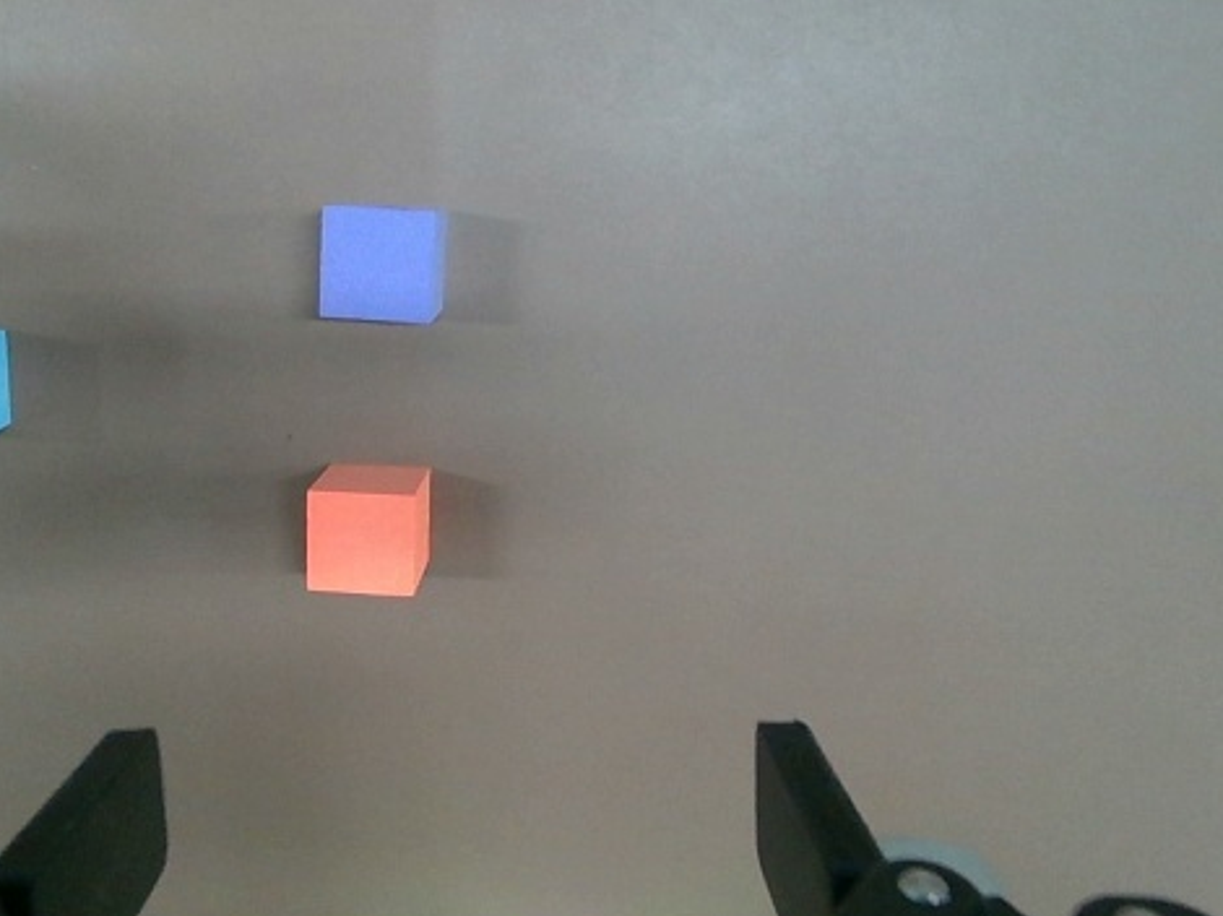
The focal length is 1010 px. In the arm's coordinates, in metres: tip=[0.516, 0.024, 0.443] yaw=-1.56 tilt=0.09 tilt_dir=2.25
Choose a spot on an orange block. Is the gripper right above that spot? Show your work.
Orange block: at (368, 508)
Going straight down, the gripper lands at: (555, 346)
Offset right in the image ≈ -0.104 m
Offset up in the image ≈ -0.083 m
Image right, in the arm's axes = (cos(yaw), sin(yaw)) = (cos(-1.56), sin(-1.56)) = (0.011, -1.000)
Image up, in the arm's axes = (-sin(yaw), cos(yaw)) = (1.000, 0.011)
Move = offset right · image right + offset up · image up = -0.104 · (0.011, -1.000) + (-0.083) · (1.000, 0.011) = (-0.084, 0.103) m
New position = tip + move = (0.516, 0.024) + (-0.084, 0.103) = (0.432, 0.127) m
Length of the move = √((-0.084)² + 0.103²) = 0.133 m
Lined up (within 0.02 m)? 0.133 ≥ 0.02, so no
